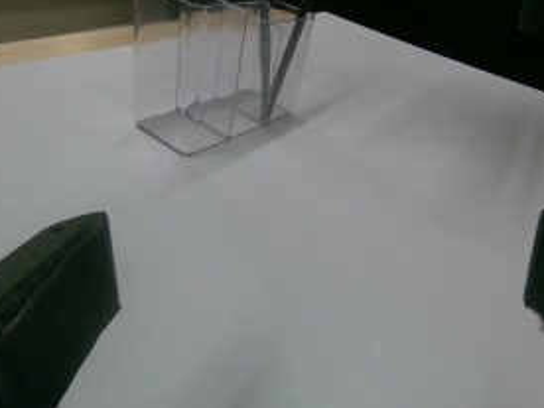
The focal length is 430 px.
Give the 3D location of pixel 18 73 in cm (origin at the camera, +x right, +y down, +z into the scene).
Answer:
(-20.6, -10.6, 34.5)

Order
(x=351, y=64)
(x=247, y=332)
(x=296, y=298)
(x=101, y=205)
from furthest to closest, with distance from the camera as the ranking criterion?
1. (x=351, y=64)
2. (x=101, y=205)
3. (x=296, y=298)
4. (x=247, y=332)

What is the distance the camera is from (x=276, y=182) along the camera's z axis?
0.952 feet

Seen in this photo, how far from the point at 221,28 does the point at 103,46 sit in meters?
0.27

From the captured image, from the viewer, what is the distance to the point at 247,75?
29.6 cm

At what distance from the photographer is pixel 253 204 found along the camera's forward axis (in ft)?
0.88

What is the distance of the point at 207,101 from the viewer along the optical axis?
0.915 feet

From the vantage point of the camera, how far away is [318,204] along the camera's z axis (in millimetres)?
280

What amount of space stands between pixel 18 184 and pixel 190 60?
12.2 cm

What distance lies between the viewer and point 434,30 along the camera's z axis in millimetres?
1095

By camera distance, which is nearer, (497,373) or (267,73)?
(497,373)

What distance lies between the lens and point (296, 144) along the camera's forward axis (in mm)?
336

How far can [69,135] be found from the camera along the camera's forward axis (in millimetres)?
290

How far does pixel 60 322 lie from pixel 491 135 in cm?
44.6

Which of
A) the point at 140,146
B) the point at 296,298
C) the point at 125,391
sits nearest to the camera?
the point at 125,391

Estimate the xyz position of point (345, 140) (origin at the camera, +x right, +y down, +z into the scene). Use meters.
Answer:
(0.062, -0.053, 0.357)

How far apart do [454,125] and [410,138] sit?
0.245ft

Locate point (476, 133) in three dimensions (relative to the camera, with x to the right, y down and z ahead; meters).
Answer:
(0.203, -0.071, 0.420)

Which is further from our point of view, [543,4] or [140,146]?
[543,4]

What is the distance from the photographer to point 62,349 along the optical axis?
7.2cm

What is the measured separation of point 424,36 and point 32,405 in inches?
48.65

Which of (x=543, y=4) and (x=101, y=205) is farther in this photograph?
(x=543, y=4)
